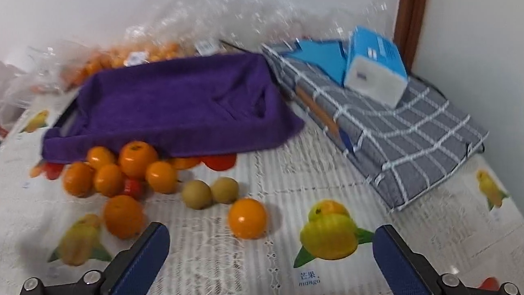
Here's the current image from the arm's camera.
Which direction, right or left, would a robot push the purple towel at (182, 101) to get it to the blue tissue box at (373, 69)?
right

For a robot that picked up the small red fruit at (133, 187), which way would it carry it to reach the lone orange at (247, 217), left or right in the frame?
right

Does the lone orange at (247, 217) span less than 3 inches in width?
yes

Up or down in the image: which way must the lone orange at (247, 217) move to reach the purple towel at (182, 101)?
up

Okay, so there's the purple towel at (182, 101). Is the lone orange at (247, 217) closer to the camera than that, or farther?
closer

